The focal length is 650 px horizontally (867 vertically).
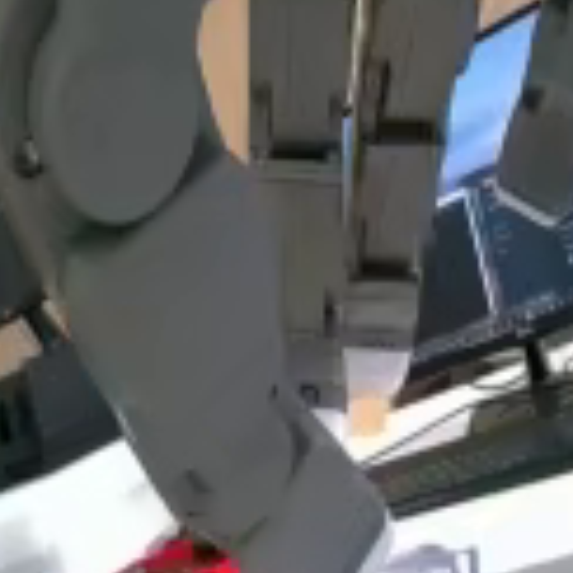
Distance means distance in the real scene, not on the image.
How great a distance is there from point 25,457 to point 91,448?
0.365ft

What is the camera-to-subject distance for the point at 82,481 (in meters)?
0.977

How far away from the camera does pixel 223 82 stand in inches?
106.60

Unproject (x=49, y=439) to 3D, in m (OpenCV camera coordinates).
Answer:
(-0.372, 0.181, 0.992)

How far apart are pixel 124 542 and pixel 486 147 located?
712 mm

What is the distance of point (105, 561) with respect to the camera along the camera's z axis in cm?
96.6

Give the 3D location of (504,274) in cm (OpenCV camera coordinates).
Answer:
(28.7, -1.1, 85.5)

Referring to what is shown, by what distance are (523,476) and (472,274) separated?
271mm

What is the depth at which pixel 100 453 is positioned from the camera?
1.044 m

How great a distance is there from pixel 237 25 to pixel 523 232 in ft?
6.709

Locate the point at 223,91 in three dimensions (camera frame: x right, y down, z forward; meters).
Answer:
(-0.264, -0.606, 2.708)

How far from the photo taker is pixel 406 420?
1.076m

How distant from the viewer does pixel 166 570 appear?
0.797m

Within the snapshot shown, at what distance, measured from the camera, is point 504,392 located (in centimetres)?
95.2

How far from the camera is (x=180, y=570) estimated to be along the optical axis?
0.780m

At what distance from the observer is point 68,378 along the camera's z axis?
1068mm

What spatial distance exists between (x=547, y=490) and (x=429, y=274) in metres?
0.328
